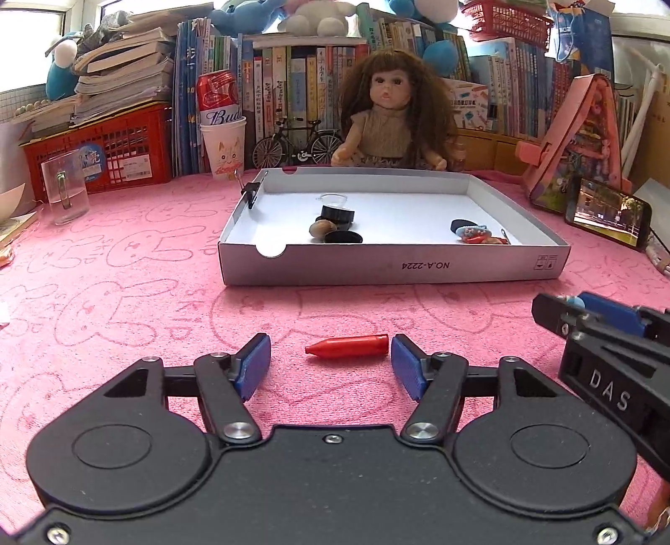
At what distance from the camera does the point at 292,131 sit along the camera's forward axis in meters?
0.54

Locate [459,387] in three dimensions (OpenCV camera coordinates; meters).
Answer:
(0.035, 0.034, 0.078)

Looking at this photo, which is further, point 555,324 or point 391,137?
point 391,137

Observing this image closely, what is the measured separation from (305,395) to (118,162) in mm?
570

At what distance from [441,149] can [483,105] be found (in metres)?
0.19

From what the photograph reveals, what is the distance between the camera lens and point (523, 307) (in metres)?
0.21

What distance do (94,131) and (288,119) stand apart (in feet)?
1.27

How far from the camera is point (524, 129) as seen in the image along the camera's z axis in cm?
56.7

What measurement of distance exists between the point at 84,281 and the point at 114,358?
0.404 feet

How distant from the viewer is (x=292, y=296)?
21.7 cm

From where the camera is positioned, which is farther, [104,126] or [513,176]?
[513,176]

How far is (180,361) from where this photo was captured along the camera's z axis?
0.525 feet

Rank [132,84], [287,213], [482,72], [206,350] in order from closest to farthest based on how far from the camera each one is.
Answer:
[206,350]
[287,213]
[132,84]
[482,72]

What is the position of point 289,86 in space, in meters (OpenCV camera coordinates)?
(-0.081, -0.329, 0.510)

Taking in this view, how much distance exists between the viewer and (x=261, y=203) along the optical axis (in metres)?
0.36

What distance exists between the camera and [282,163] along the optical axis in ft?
1.74

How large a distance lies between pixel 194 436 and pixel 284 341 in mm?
128

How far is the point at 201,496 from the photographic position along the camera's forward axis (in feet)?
0.13

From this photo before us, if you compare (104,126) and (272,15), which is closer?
(104,126)

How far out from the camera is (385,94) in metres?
0.42

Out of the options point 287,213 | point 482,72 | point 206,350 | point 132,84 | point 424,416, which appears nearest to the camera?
point 424,416

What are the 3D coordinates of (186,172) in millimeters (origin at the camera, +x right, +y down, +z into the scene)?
(-275, -173, 525)

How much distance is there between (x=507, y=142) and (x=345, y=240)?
49.6 cm
